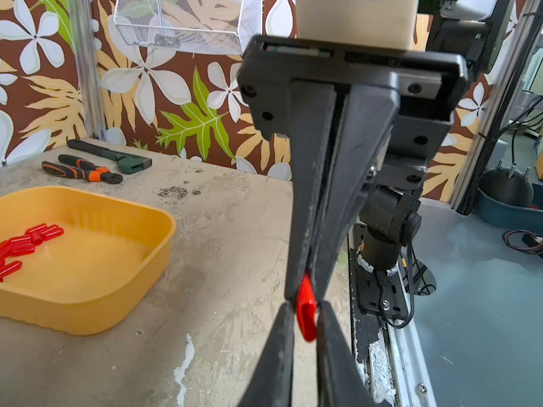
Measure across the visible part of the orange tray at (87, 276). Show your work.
Actual span ~ 19.1 cm
Opposite edges: (26, 322), (60, 186)
Apparent span = sqrt((60 - 26)**2 + (322 - 186)**2) = 140 px
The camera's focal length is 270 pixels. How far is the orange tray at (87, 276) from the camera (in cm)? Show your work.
Depth = focal length * actual span / apparent span = 270 * 19.1 / 140 = 36.8 cm
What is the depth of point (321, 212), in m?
0.103
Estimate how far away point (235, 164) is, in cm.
79.6
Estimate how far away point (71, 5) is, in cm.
66.5
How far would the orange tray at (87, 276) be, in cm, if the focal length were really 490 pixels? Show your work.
Depth = focal length * actual span / apparent span = 490 * 19.1 / 140 = 66.8 cm
